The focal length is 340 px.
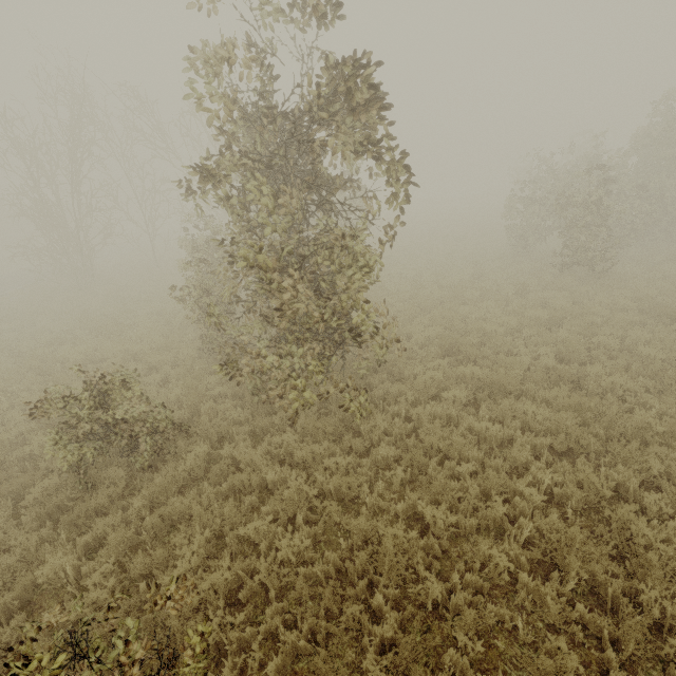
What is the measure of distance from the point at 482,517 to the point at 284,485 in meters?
3.28

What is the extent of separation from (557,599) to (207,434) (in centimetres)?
653

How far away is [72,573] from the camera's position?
4.92 metres

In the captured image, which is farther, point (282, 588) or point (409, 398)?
point (409, 398)

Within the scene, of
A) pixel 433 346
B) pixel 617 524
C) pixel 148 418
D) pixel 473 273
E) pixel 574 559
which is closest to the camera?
pixel 574 559

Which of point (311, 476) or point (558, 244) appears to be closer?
point (311, 476)

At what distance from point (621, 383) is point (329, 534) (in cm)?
698

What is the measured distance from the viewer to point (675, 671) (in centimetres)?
345

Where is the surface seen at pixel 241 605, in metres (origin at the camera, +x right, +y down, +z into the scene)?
(-1.30, 3.60, 4.54)

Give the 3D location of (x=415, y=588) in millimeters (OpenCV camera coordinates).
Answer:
(1043, 3369, 4539)

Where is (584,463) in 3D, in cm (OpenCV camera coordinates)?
(437, 222, 599)

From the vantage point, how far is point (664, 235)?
18.0m

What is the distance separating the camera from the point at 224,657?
4.05 m

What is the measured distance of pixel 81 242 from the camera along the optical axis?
835 inches

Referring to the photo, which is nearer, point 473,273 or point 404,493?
point 404,493

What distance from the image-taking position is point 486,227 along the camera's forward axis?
28.9 metres

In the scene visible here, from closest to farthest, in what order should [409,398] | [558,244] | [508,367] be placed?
[409,398] → [508,367] → [558,244]

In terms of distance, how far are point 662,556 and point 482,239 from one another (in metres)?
24.1

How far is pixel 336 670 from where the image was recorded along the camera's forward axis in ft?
12.6

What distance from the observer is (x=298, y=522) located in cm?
534

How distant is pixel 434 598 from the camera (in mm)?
4312
